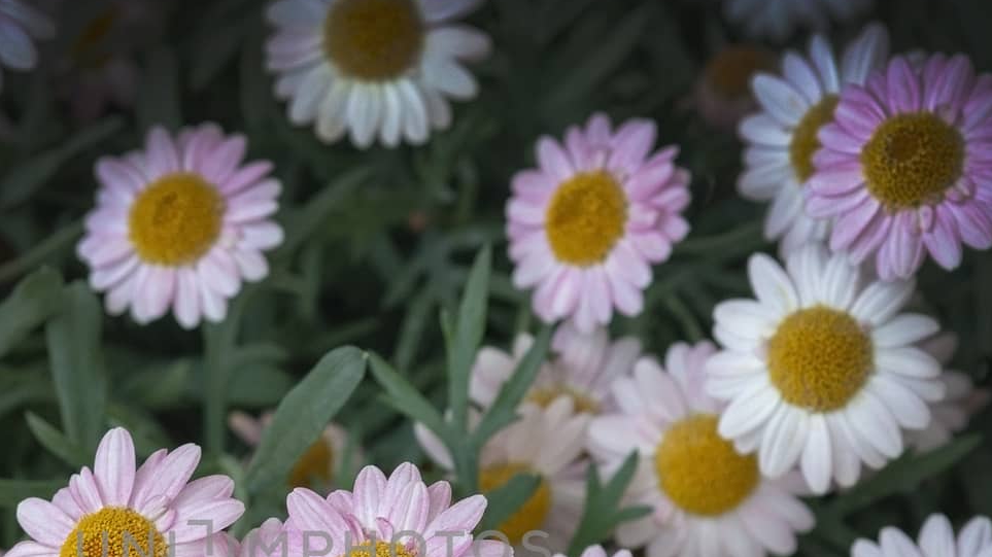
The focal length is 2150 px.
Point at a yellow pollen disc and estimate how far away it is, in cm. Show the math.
Position in the image: (912, 161)
Edges: (866, 187), (958, 133)
Size in the image = sqrt((958 - 866)^2 + (187 - 133)^2) = 107 px
Actual size ≈ 1.6 cm
Depth = focal length * actual size / size in the image = 2150 * 1.6 / 107 = 32.1 cm
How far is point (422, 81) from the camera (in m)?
0.37
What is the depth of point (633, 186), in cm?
34.5
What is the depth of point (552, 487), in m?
0.34
